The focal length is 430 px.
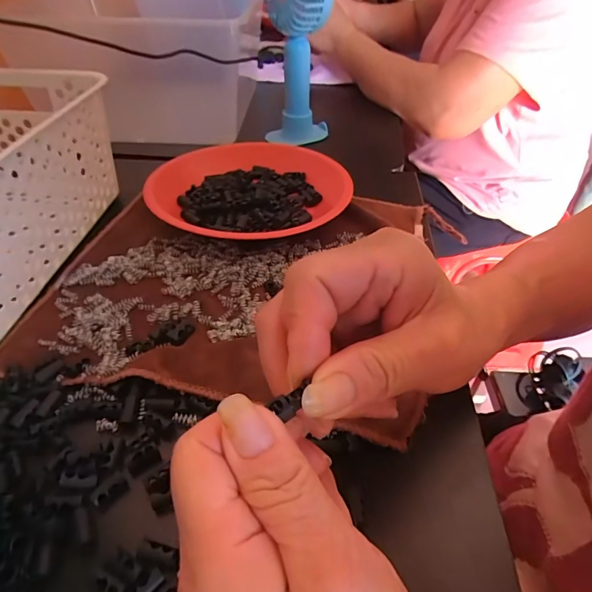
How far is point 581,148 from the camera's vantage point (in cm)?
77.6

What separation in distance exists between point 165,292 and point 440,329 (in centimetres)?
23.5

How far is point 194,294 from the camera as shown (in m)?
0.337

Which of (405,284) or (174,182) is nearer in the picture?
(405,284)

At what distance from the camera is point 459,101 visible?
59.8 cm

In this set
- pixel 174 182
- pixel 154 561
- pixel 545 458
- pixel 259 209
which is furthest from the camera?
pixel 174 182

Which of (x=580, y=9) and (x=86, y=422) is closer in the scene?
(x=86, y=422)

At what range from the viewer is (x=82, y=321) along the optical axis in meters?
0.309

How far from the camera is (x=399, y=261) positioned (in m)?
0.161

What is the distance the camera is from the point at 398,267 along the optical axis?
0.526 feet

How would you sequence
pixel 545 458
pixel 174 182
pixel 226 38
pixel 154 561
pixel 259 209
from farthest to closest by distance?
1. pixel 226 38
2. pixel 174 182
3. pixel 259 209
4. pixel 545 458
5. pixel 154 561

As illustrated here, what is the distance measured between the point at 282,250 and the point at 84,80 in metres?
0.248

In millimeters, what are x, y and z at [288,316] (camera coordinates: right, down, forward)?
(-3, 8, 159)

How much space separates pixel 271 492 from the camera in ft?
0.424

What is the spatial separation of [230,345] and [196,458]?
0.509 ft

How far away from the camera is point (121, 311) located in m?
0.324

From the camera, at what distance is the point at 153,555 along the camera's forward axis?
0.658 ft

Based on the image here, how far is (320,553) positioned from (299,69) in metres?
0.566

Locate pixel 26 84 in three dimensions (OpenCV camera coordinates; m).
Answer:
(-0.272, -0.213, 0.430)

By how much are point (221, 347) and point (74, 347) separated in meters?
0.104

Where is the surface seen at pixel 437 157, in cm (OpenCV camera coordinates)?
(27.0, -26.4, 81.4)

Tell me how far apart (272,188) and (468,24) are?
1.868 ft

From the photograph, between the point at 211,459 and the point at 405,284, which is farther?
the point at 405,284
